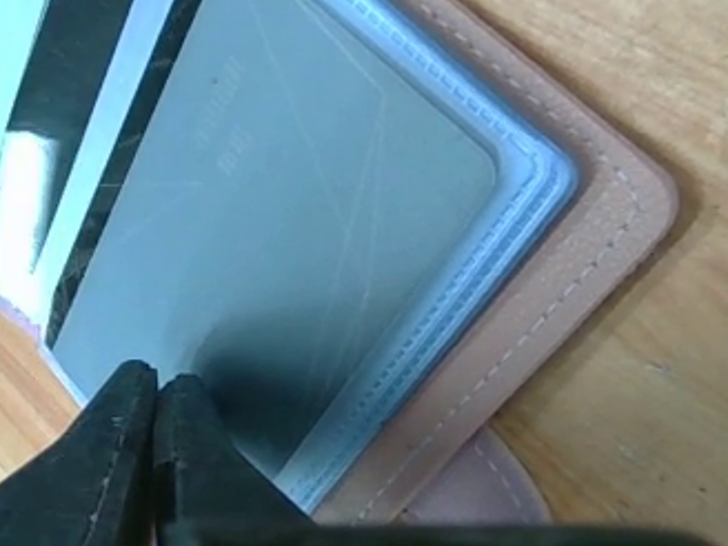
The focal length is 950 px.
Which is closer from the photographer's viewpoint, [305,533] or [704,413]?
[305,533]

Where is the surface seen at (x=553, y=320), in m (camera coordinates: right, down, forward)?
(0.022, 0.006, 0.121)

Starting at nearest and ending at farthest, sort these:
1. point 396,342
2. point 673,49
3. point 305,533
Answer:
point 305,533 → point 673,49 → point 396,342

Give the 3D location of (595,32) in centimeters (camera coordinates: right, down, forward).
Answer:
(2.5, -2.7, 11.3)

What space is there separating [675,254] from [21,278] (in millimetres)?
109

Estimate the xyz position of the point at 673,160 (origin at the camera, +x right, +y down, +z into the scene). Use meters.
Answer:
(0.033, -0.012, 0.111)

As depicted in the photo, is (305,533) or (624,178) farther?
(624,178)

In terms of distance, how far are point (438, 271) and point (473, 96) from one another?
0.073 ft

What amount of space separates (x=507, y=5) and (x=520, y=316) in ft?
0.12

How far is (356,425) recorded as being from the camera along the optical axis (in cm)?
13.5

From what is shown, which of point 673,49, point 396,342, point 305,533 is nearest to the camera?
point 305,533

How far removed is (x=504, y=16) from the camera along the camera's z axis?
0.388ft

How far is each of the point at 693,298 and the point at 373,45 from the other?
48 mm

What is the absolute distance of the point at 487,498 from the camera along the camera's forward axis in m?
0.13

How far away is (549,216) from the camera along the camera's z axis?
0.383ft

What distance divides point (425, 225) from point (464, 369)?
2.0 cm

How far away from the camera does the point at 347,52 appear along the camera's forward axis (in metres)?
0.12

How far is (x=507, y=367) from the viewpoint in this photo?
0.13m

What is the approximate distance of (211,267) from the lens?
14.3 cm

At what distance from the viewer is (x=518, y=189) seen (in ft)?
0.38

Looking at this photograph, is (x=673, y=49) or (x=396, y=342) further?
(x=396, y=342)

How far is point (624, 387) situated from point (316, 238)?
1.70 inches

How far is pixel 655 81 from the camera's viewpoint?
11.1 centimetres
